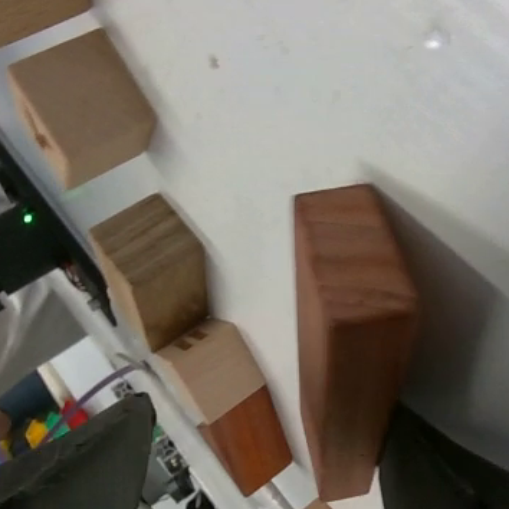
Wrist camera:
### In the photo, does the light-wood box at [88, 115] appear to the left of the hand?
Yep

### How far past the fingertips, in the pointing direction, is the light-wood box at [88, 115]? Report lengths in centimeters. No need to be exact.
7 centimeters

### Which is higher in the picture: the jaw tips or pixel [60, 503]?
The jaw tips

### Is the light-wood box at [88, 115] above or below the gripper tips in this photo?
Above

